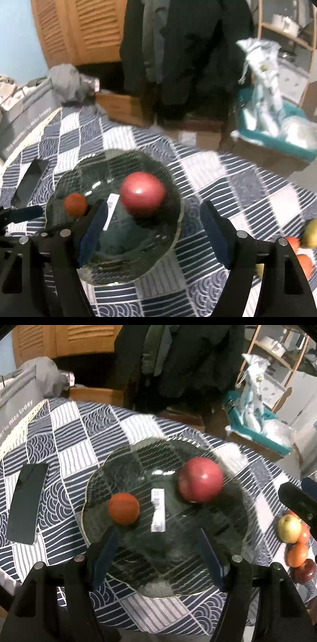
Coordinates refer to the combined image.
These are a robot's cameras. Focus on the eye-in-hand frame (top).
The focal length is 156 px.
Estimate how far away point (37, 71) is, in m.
0.73
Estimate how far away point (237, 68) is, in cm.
39.4
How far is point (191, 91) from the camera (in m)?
0.56
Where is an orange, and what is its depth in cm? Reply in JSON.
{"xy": [74, 205], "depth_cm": 23.7}
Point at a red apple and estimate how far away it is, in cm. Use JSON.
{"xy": [142, 197], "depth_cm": 22.0}
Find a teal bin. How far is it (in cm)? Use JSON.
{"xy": [275, 141], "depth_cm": 36.4}
